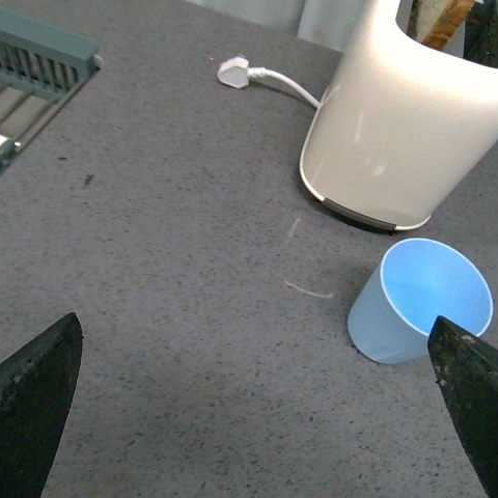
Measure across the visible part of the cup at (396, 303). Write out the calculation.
Real size ≈ 9.7 cm
Edges: (348, 321), (480, 273)
Size in pixels = sqrt((480 - 348)^2 + (321 - 273)^2) = 140 px
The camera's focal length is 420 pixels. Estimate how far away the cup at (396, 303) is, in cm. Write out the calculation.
Distance = focal length * real size / size in pixels = 420 * 9.7 / 140 = 29.1 cm
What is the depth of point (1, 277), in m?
0.33
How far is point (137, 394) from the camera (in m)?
0.29
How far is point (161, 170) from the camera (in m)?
0.41
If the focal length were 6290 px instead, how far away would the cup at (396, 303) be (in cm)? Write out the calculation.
Distance = focal length * real size / size in pixels = 6290 * 9.7 / 140 = 435.8 cm
